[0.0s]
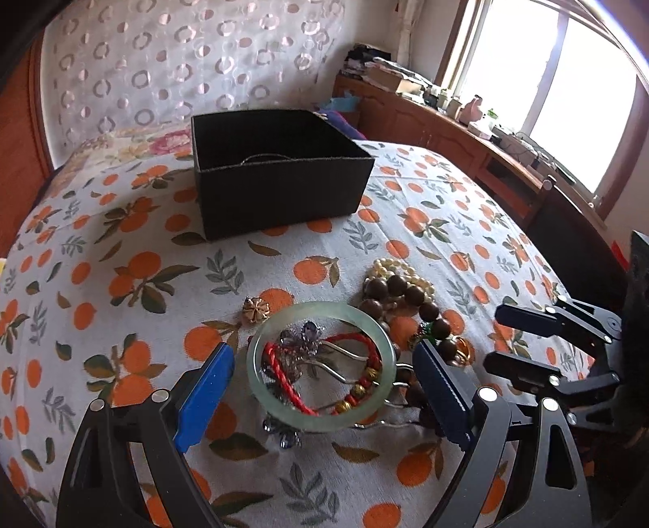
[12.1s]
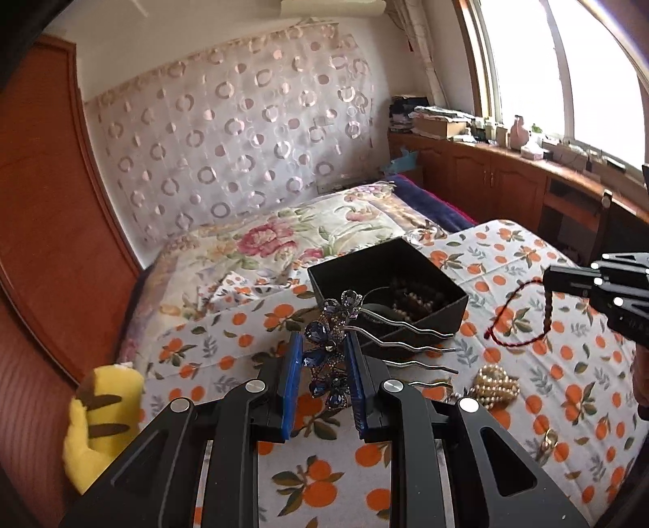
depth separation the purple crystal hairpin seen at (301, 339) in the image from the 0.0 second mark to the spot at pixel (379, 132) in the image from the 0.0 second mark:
144.2 cm.
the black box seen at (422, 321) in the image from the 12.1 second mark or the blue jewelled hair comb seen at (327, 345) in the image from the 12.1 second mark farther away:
The black box.
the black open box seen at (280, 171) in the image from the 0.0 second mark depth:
14.5 cm.
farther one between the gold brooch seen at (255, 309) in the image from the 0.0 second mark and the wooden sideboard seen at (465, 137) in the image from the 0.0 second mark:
The wooden sideboard.
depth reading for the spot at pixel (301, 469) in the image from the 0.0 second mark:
9.2 cm.
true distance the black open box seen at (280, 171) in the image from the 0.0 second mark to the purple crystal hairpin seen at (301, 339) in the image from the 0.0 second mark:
10.2 cm.
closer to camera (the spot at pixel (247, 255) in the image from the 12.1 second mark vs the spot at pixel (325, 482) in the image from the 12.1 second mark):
The spot at pixel (325, 482) in the image from the 12.1 second mark.
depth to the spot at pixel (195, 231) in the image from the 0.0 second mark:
16.8 cm.
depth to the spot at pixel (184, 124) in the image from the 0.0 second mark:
91.5 cm.
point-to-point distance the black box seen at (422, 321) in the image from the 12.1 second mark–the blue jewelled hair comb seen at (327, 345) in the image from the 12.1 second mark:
11.4 cm.
